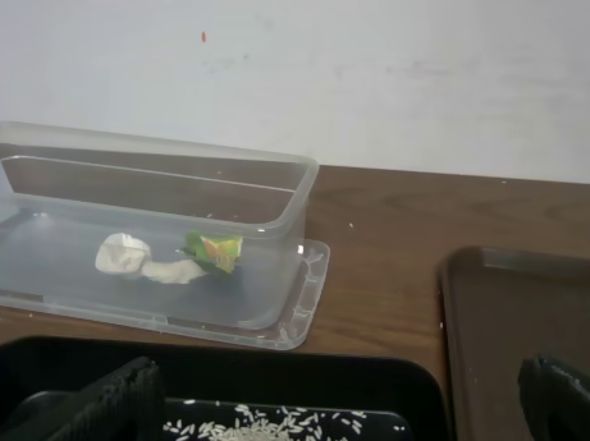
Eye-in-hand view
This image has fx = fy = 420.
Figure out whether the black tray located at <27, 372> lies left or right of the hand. Left
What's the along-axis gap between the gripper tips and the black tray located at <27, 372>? 0.121 m
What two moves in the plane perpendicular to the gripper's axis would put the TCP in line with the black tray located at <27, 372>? Left: 0.195 m, down: 0.121 m
